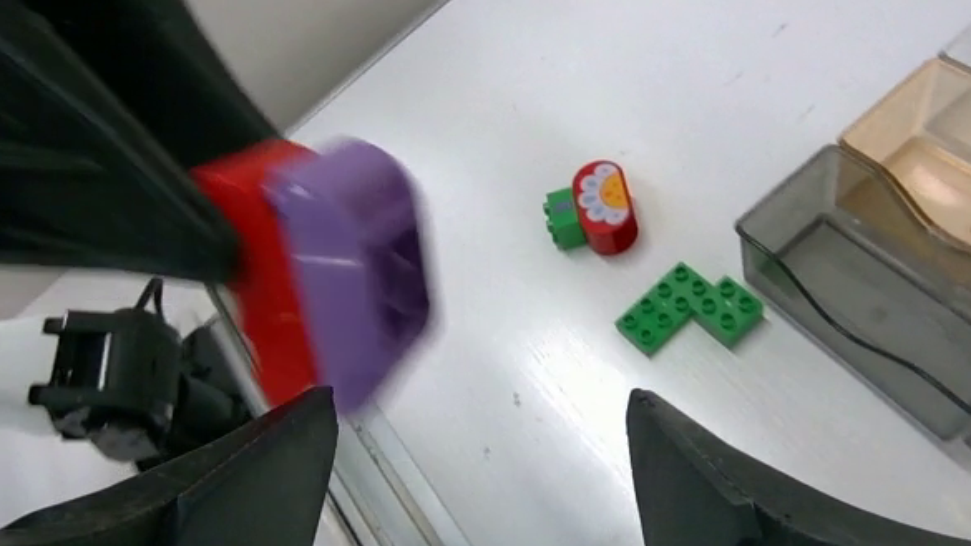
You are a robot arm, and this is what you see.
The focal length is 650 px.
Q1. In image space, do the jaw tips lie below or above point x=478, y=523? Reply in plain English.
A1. The jaw tips appear above point x=478, y=523 in the image.

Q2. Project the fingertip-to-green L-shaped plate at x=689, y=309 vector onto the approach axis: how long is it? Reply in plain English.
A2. I'd say 201 mm.

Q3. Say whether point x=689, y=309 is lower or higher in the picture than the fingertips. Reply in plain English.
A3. Point x=689, y=309 is higher in the picture.

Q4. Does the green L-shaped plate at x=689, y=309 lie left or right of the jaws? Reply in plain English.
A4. Pretty sure it's right.

